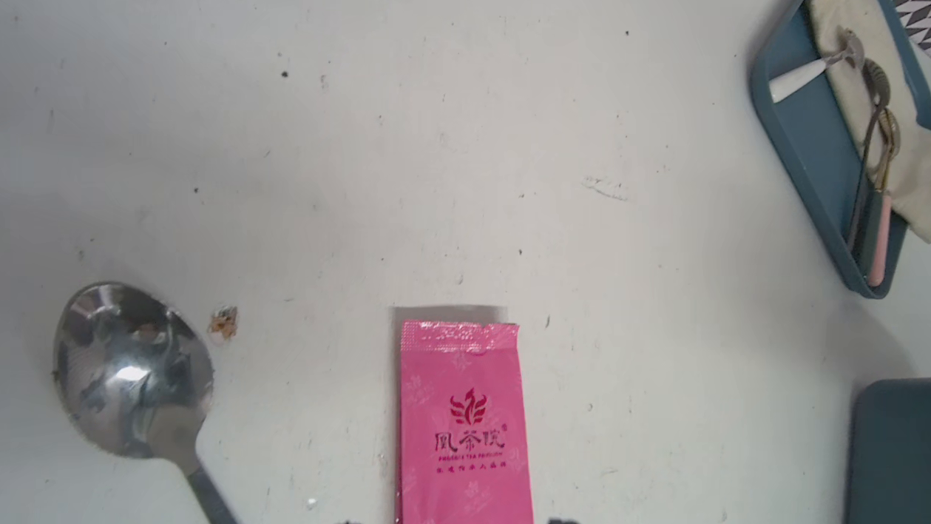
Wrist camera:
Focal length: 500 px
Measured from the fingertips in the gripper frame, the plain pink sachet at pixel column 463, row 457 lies 2.3cm right, 7.8cm down and 7.9cm forward.
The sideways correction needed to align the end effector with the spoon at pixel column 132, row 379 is 8.1cm left.
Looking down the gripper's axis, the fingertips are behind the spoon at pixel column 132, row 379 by 5.0cm.
